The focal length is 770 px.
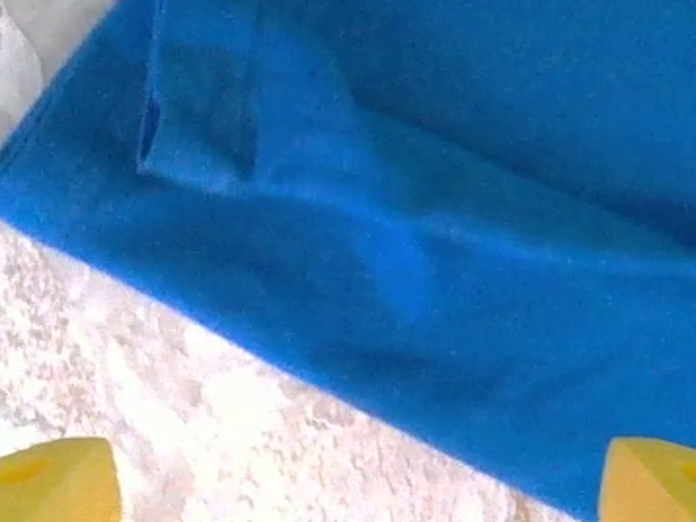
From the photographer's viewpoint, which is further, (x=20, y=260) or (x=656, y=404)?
(x=656, y=404)

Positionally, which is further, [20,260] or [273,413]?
[273,413]

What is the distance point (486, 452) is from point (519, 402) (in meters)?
0.018

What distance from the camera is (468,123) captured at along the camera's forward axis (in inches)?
7.71

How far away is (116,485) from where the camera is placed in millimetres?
97

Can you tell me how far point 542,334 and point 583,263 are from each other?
25mm

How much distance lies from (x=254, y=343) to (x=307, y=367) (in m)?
0.017

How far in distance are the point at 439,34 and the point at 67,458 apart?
0.447 ft

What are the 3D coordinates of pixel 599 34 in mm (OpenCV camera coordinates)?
(68, -61, 202)

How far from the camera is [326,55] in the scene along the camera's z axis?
0.174 m

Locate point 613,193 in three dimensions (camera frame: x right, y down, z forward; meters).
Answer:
(0.077, -0.020, 0.222)

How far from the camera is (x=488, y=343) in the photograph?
0.223m

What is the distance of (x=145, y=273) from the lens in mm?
177

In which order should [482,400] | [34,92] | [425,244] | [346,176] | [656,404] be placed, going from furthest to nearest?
[656,404] → [482,400] → [425,244] → [346,176] → [34,92]

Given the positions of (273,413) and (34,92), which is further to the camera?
(273,413)

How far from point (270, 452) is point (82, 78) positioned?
0.368ft

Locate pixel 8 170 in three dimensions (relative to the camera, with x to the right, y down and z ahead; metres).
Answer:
(-0.070, -0.019, 0.156)

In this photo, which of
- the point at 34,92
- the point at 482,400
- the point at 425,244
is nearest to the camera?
the point at 34,92

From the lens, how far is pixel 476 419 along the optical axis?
0.231 meters

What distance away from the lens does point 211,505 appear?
212 millimetres

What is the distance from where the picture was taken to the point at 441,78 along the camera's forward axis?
188mm

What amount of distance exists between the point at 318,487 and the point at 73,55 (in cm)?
13.6

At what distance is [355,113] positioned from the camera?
18.0cm
